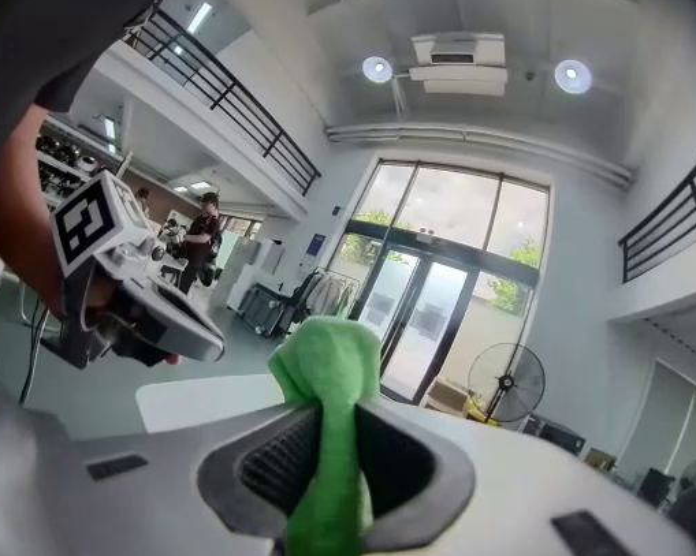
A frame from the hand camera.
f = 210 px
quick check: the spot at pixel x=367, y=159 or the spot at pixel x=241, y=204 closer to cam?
The spot at pixel x=367, y=159
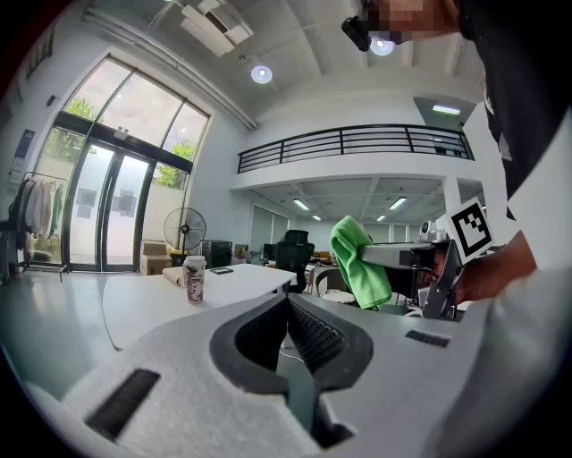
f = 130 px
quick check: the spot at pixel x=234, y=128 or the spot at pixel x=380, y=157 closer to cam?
The spot at pixel x=380, y=157
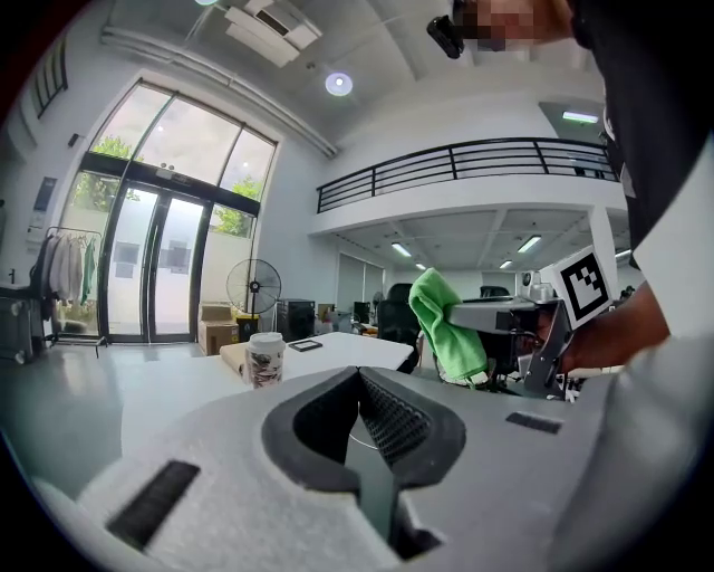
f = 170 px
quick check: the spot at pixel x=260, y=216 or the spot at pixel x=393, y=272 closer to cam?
The spot at pixel x=260, y=216
